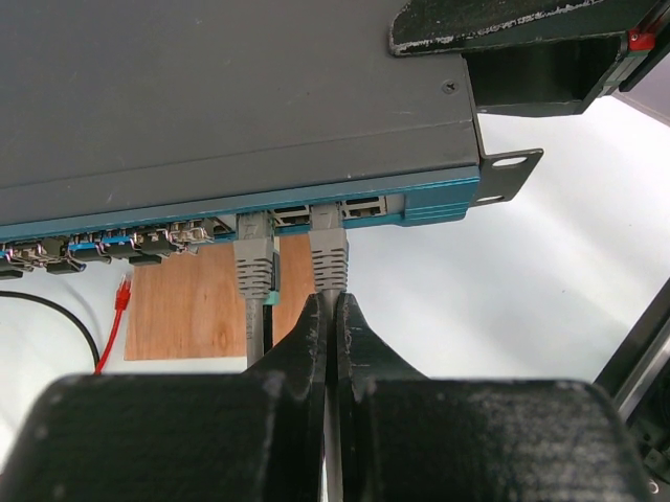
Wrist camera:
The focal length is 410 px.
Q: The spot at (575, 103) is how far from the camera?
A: About 0.183 meters
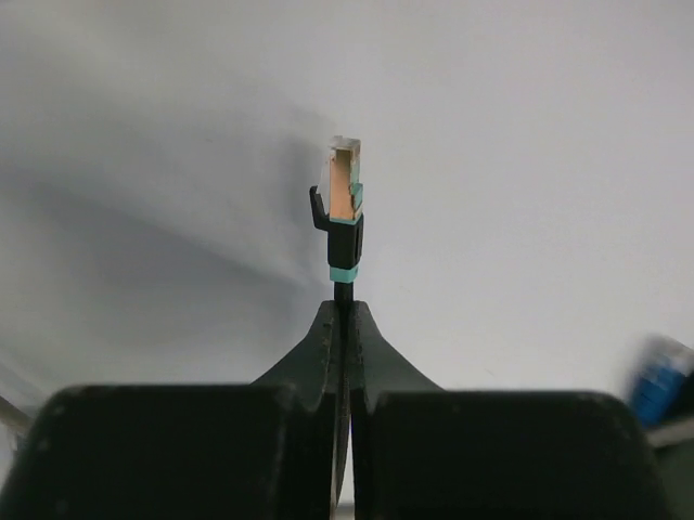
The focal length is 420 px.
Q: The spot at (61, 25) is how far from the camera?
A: About 0.121 meters
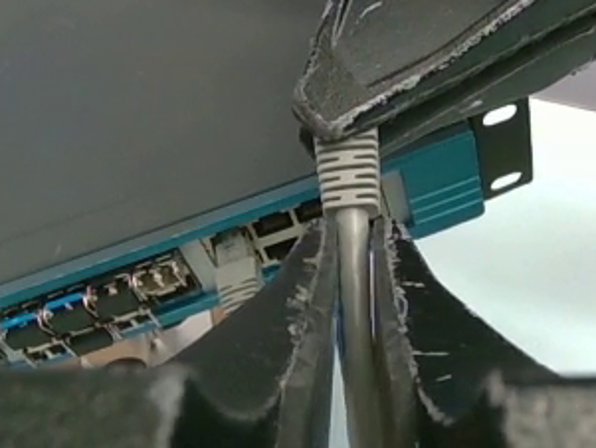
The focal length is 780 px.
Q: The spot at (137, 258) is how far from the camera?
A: About 0.243 meters
